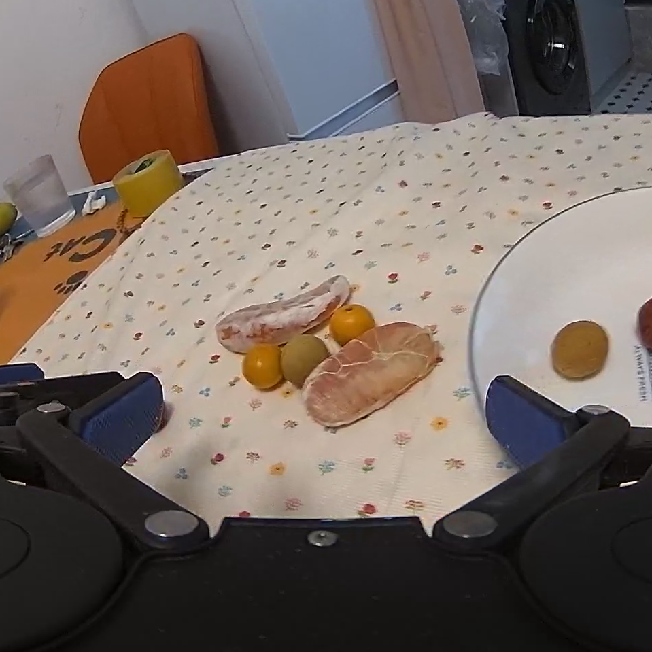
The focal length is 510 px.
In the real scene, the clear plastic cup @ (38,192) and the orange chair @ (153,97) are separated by 24 inches, point to point.
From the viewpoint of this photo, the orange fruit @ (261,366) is 11 inches away.
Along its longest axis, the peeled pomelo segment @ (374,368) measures 3 inches.
